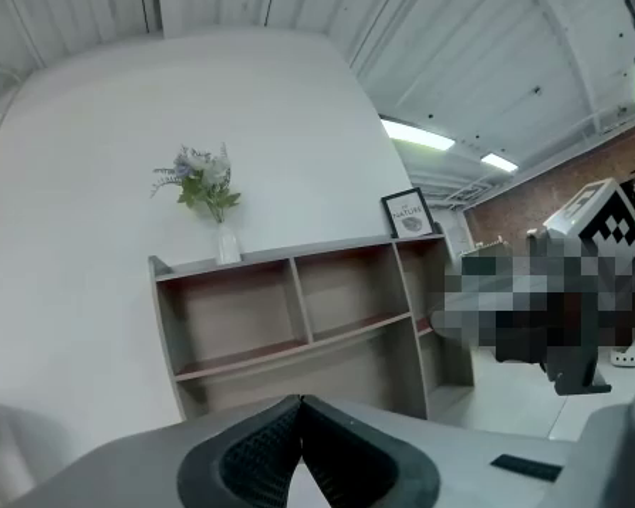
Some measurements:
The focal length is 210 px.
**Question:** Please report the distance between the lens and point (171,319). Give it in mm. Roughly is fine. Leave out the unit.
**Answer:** 424

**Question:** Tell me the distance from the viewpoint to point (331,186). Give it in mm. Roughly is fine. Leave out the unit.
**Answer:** 797

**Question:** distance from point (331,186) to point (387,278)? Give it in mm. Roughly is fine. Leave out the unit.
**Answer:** 388

